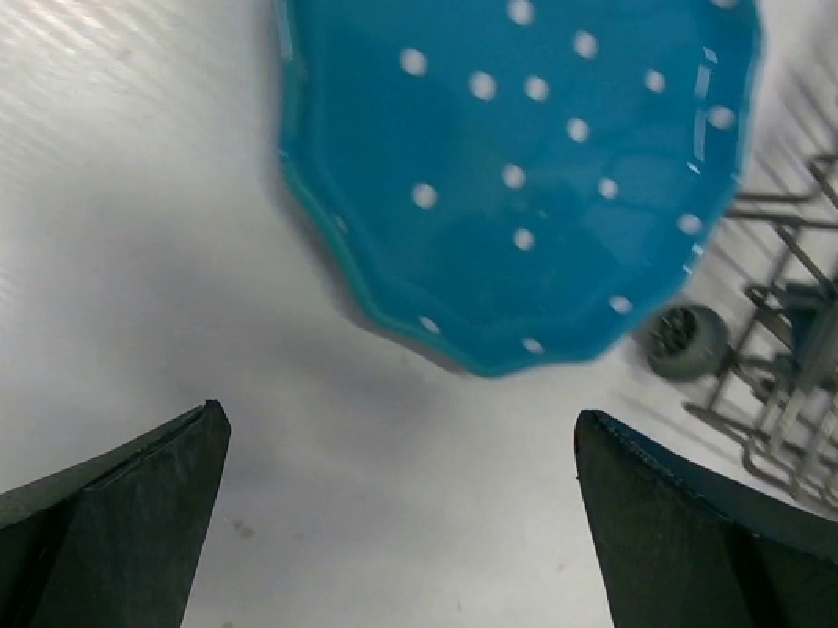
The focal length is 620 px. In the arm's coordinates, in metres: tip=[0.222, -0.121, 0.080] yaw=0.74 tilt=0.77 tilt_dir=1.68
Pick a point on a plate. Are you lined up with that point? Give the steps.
Plate: at (520, 154)
Where the gripper would land, going straight down: (301, 344)
Offset right in the picture ≈ 0.080 m
Offset up in the picture ≈ 0.062 m
Picture right, in the arm's axes = (cos(yaw), sin(yaw)) = (cos(0.74), sin(0.74)) = (0.738, 0.674)
Picture up, in the arm's axes = (-sin(yaw), cos(yaw)) = (-0.674, 0.738)
Move = offset right · picture right + offset up · picture up = 0.080 · (0.738, 0.674) + 0.062 · (-0.674, 0.738) = (0.017, 0.100) m
New position = tip + move = (0.222, -0.121) + (0.017, 0.100) = (0.239, -0.021) m
Distance to move = √(0.017² + 0.100²) = 0.101 m
Lined up (within 0.02 m)? 0.101 ≥ 0.02, so no
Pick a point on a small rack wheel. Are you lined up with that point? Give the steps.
Small rack wheel: at (688, 343)
Where the gripper would land, going straight down: (301, 344)
Offset right in the picture ≈ 0.154 m
Offset up in the picture ≈ -0.011 m
Picture right, in the arm's axes = (cos(yaw), sin(yaw)) = (cos(0.74), sin(0.74)) = (0.738, 0.674)
Picture up, in the arm's axes = (-sin(yaw), cos(yaw)) = (-0.674, 0.738)
Move = offset right · picture right + offset up · picture up = 0.154 · (0.738, 0.674) + (-0.011) · (-0.674, 0.738) = (0.121, 0.096) m
New position = tip + move = (0.222, -0.121) + (0.121, 0.096) = (0.343, -0.025) m
Distance to move = √(0.121² + 0.096²) = 0.154 m
Lined up (within 0.02 m)? 0.154 ≥ 0.02, so no
